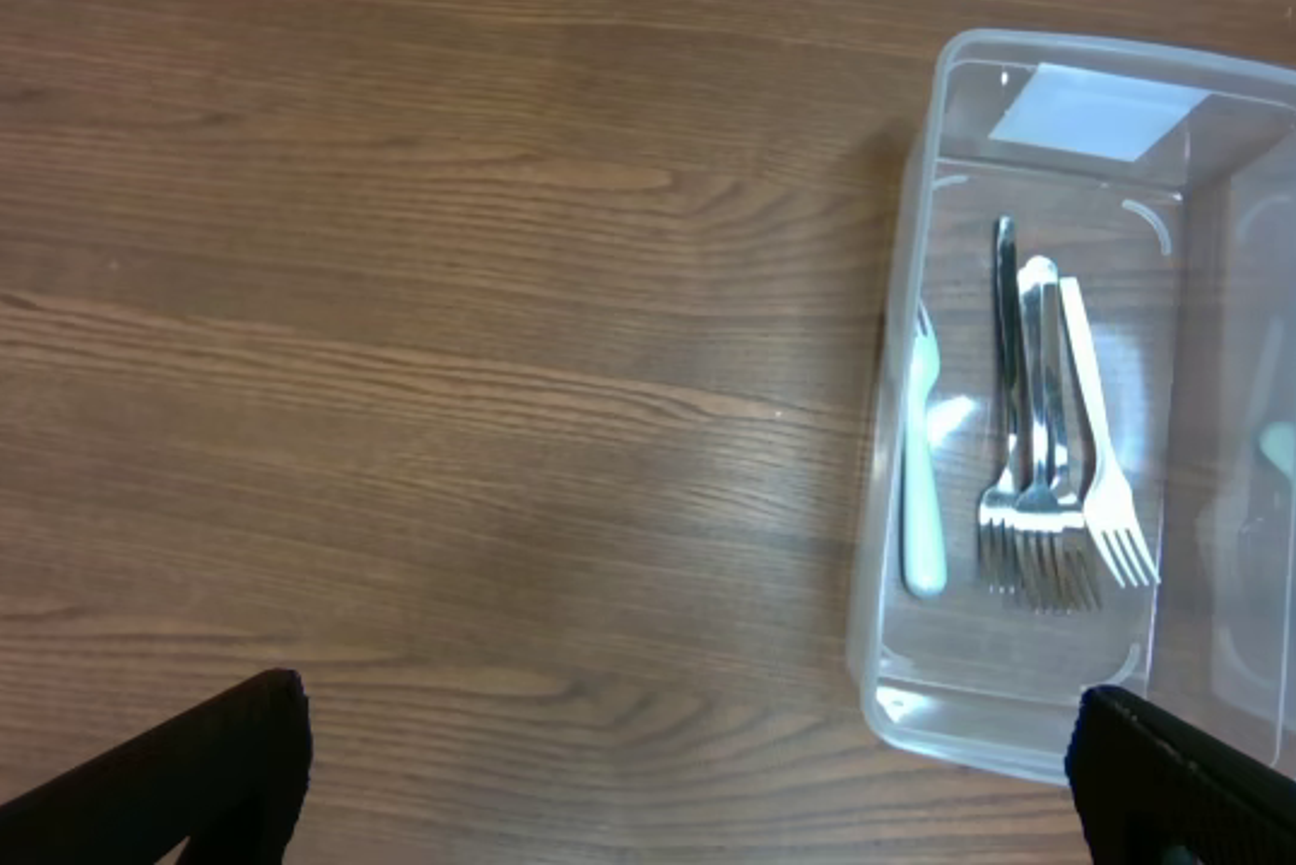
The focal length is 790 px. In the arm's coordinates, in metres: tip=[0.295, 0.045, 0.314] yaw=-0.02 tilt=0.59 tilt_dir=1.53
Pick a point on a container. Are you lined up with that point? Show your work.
Container: pixel (1159, 155)
Spot straight below the gripper: (682, 581)
Gap right in the picture ≈ 0.250 m
Gap up in the picture ≈ 0.226 m
Picture right, in the arm's axes = (cos(yaw), sin(yaw)) = (cos(-0.02), sin(-0.02)) = (1.000, -0.020)
Picture up, in the arm's axes = (-sin(yaw), cos(yaw)) = (0.020, 1.000)
Move = gap right × picture right + gap up × picture up = 0.250 × (1.000, -0.020) + 0.226 × (0.020, 1.000) = (0.255, 0.221) m
Goal = tip + move = (0.295, 0.045) + (0.255, 0.221) = (0.550, 0.266) m
Distance to move = √(0.255² + 0.221²) = 0.337 m
Lined up (within 0.02 m)? 0.337 ≥ 0.02, so no
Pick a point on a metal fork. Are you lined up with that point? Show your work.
Metal fork: pixel (1046, 514)
Spot straight below the gripper: (682, 581)
Gap right in the picture ≈ 0.191 m
Gap up in the picture ≈ 0.037 m
Picture right, in the arm's axes = (cos(yaw), sin(yaw)) = (cos(-0.02), sin(-0.02)) = (1.000, -0.020)
Picture up, in the arm's axes = (-sin(yaw), cos(yaw)) = (0.020, 1.000)
Move = gap right × picture right + gap up × picture up = 0.191 × (1.000, -0.020) + 0.037 × (0.020, 1.000) = (0.192, 0.033) m
Goal = tip + move = (0.295, 0.045) + (0.192, 0.033) = (0.487, 0.078) m
Distance to move = √(0.192² + 0.033²) = 0.195 m
Lined up (within 0.02 m)? 0.195 ≥ 0.02, so no
